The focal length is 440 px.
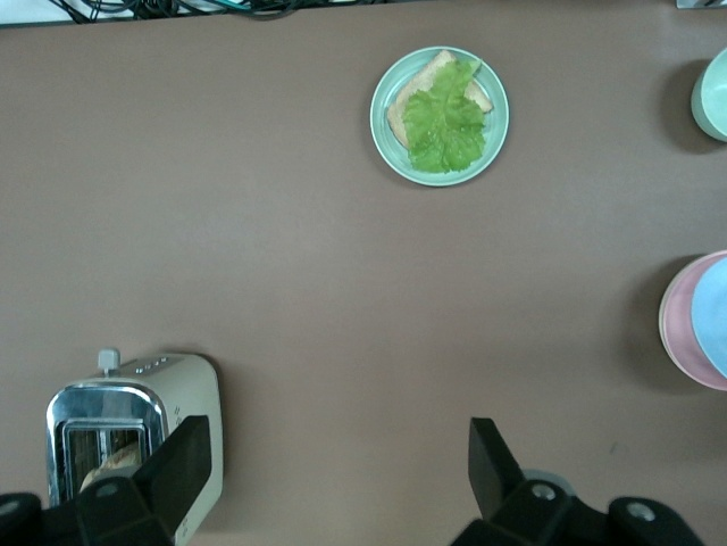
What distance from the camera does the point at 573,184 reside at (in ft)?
2.136

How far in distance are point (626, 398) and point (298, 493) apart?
1.728ft

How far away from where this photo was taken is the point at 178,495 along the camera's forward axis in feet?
0.415

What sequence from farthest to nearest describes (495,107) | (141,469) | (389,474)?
1. (389,474)
2. (495,107)
3. (141,469)

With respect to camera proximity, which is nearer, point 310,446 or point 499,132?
point 499,132

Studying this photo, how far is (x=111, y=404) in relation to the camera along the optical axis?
0.527 metres

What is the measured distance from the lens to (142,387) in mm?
530

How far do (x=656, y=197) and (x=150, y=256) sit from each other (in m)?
0.775

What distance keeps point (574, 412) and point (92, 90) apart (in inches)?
35.31

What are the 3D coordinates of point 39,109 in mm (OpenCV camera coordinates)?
(-519, -266, 690)

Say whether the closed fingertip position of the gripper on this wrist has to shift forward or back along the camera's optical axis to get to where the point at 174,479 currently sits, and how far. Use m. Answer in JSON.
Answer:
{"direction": "back", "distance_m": 0.041}

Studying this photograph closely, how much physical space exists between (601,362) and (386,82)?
526 millimetres

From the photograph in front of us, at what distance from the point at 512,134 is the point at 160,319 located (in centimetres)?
61.2

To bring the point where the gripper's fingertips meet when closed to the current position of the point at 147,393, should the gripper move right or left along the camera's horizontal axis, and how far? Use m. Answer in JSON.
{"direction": "left", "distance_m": 0.255}

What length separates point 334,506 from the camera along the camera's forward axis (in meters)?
0.691

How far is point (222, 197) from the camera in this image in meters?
0.680

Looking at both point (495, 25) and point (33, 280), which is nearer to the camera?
point (495, 25)

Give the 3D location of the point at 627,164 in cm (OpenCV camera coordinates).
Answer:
(38.5, -16.8, 64.6)

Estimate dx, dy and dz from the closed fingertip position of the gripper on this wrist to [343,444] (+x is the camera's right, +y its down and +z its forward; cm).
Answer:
(-2.6, 19.7, 52.2)

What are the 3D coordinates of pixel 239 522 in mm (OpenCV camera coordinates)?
(-205, 392, 701)

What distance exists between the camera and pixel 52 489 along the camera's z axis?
21.17 inches

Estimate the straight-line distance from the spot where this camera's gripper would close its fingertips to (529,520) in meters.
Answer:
0.083

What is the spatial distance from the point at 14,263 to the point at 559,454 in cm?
91.2

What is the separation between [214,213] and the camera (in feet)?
2.238

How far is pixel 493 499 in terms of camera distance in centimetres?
12.0

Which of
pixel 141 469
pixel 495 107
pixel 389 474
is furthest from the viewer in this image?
pixel 389 474
